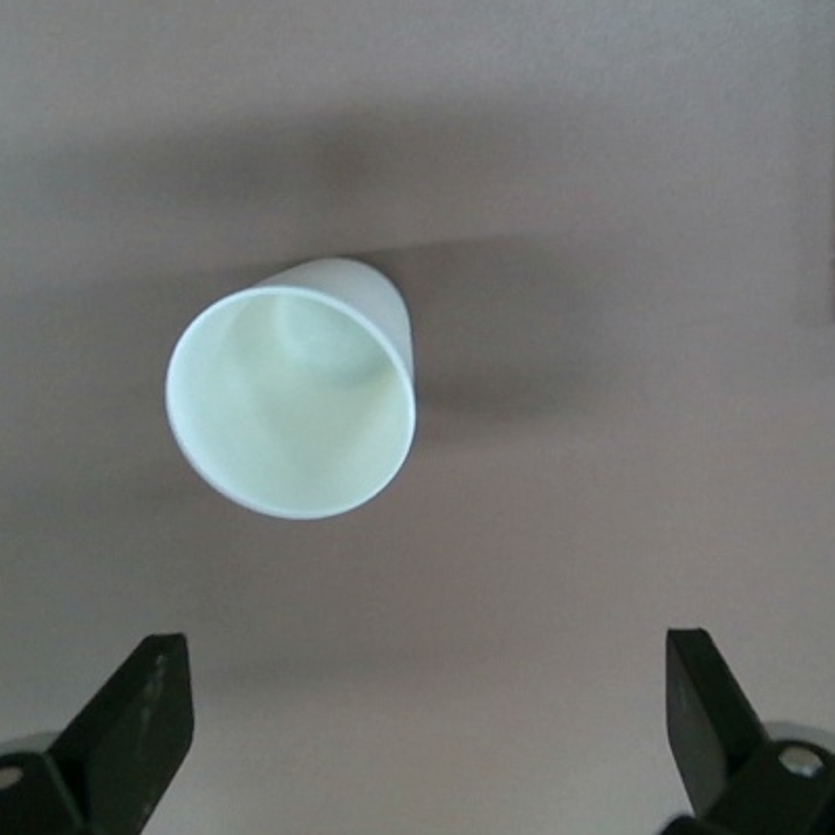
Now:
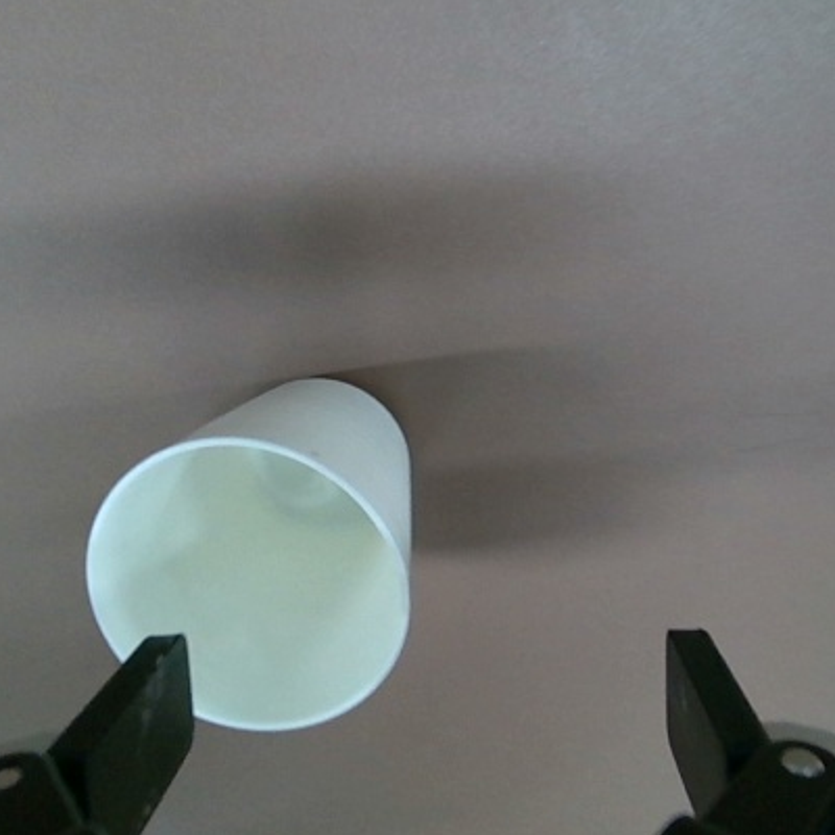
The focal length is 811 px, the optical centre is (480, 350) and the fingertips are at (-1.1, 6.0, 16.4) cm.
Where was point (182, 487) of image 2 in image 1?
[233, 336]
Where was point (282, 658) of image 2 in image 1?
[310, 471]
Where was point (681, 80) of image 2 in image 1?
[640, 15]
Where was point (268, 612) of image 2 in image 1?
[298, 440]
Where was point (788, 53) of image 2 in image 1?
out of view
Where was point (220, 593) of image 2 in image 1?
[264, 424]
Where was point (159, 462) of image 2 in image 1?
[216, 311]
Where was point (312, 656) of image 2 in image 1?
[333, 469]
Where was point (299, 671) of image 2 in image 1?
[323, 478]
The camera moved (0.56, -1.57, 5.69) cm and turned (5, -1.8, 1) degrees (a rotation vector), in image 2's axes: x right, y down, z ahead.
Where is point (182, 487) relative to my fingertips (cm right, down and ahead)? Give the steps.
Same point in image 1: (233, 336)
Lens distortion: small
With the camera's turn undone = (233, 336) rotated by (-5, 1.8, -1) degrees = (260, 411)
Shift in x = 260 - 182 = 78 px
Pixels from centre = 260 - 480 = -220 px
Depth = (focal length * move right - pixels from centre * move ahead) / shift = (811 * 0.56 - (-220) * 5.69) / 78 = (454.16 - (-1251.8)) / 78 = 1705.96 / 78 = 21.9 cm
Right of the camera = (x - centre x) * depth / focal length = (182 - 480) * 21.9 / 811 = -8.0 cm
Down from the camera = (y - centre y) * depth / focal length = (487 - 350) * 21.9 / 811 = 3.7 cm
Offset = (right, down, depth) - fingertips = (-8.0, 3.7, 21.9) - (-1.1, 6.0, 16.4) = (-6.9, -2.3, 5.5) cm
Between the fingers? no
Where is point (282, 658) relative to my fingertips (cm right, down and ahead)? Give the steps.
Same point in image 1: (310, 471)
Lens distortion: small
With the camera's turn undone = (310, 471) rotated by (-5, 1.8, -1) degrees = (337, 546)
Shift in y = 546 - 658 = -112 px
Pixels from centre = 546 - 350 = 196 px
Depth = (focal length * move down - pixels from centre * move ahead) / shift = (811 * (-1.57) - 196 * 5.69) / (-112) = (-1273.27 - 1115.24) / (-112) = -2388.51 / (-112) = 21.3 cm
Right of the camera = (x - centre x) * depth / focal length = (282 - 480) * 21.3 / 811 = -5.2 cm
Down from the camera = (y - centre y) * depth / focal length = (658 - 350) * 21.3 / 811 = 8.1 cm
Offset = (right, down, depth) - fingertips = (-5.2, 8.1, 21.3) - (-1.1, 6.0, 16.4) = (-4.1, 2.1, 4.9) cm
Between the fingers? no
